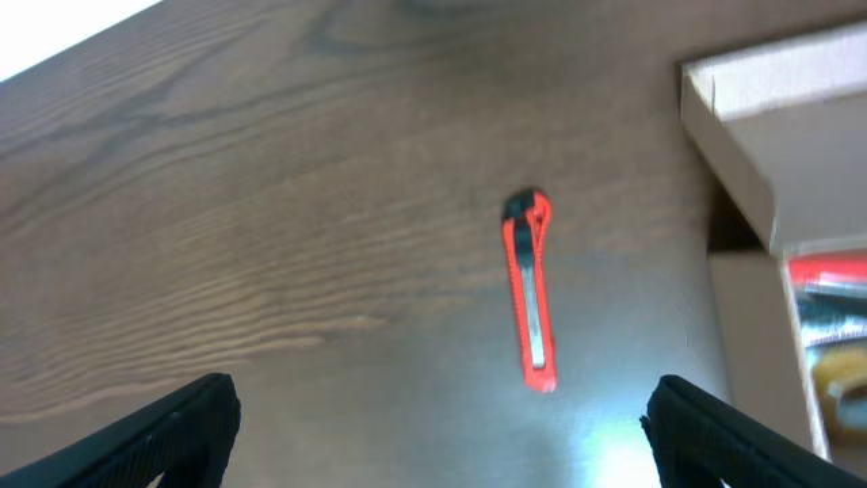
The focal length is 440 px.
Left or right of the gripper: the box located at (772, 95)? right
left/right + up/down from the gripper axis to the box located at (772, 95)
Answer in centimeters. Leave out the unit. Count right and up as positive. (23.2, 3.2)
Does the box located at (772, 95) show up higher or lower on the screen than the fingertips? higher
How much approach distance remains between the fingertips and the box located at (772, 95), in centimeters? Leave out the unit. 24.4
